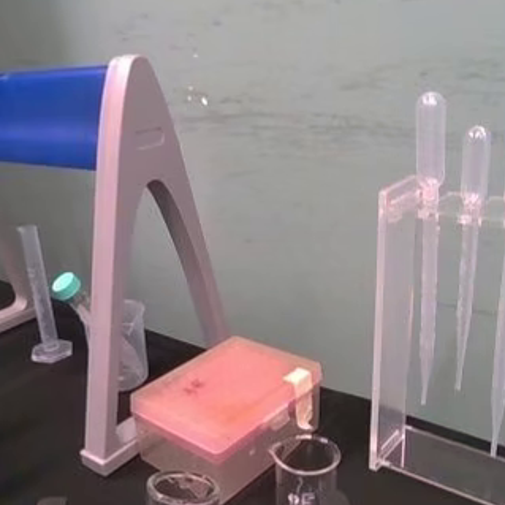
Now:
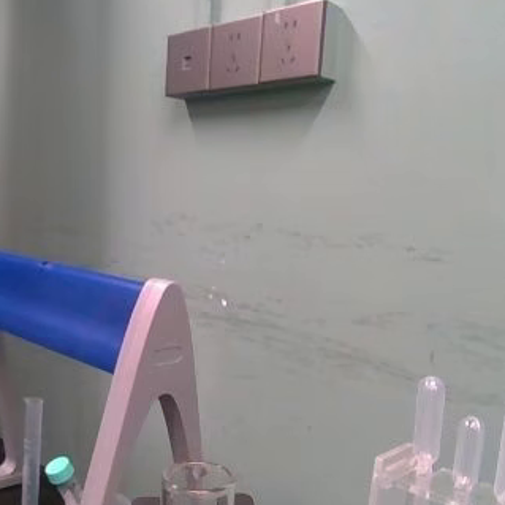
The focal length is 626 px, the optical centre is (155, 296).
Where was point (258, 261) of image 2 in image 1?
[233, 46]
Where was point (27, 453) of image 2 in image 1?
[34, 281]
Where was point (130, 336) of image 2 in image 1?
[105, 121]
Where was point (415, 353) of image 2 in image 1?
[410, 107]
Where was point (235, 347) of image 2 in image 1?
[223, 145]
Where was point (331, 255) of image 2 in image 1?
[309, 20]
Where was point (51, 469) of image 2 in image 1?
[58, 286]
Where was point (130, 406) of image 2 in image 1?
[119, 196]
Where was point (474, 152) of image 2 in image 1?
out of view
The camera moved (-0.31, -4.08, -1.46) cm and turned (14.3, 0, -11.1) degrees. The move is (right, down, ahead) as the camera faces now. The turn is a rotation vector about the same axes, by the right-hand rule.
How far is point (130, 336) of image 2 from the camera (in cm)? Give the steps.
Same point in image 1: (105, 121)
Lens distortion: small
Without the rotation = (105, 121) rotated by (-14.3, 0, 11.1) degrees = (125, 275)
Disparity in y = 275 - 336 = -61 px
Pixels from centre = 275 - 296 = -21 px
Depth = (focal length * move down - pixels from centre * move ahead) / disparity = (626 * (-4.08) - (-21) * (-1.46)) / (-61) = (-2554.08 - 30.66) / (-61) = -2584.74 / (-61) = 42.4 cm
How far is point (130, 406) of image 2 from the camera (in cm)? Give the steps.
Same point in image 1: (119, 196)
Lens distortion: small
Without the rotation = (119, 196) rotated by (-14.3, 0, 11.1) degrees = (124, 347)
Disparity in y = 347 - 406 = -59 px
Pixels from centre = 347 - 296 = 51 px
Depth = (focal length * move down - pixels from centre * move ahead) / disparity = (626 * (-4.08) - 51 * (-1.46)) / (-59) = (-2554.08 - (-74.46)) / (-59) = -2479.62 / (-59) = 42.0 cm
